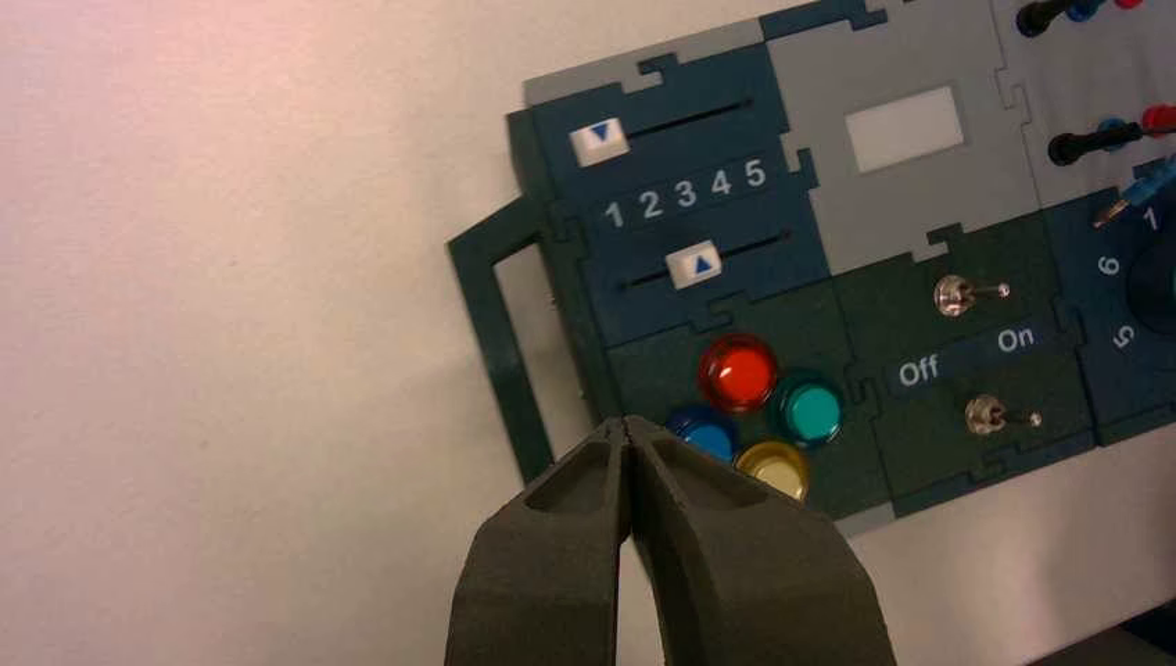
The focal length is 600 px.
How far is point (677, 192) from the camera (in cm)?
23.8
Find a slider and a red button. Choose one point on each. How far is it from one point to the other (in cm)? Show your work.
Slider: pixel (695, 264), depth ≈ 22.7 cm
Red button: pixel (738, 372), depth ≈ 23.5 cm
Offset in the image plane ≈ 4.5 cm
Depth offset = 23.5 - 22.7 = 0.8 cm
Total distance = √(offset in the image plane² + depth offset²) = √(4.5² + 0.8²) = 4.6 cm
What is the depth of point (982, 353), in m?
0.254
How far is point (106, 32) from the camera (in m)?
0.297
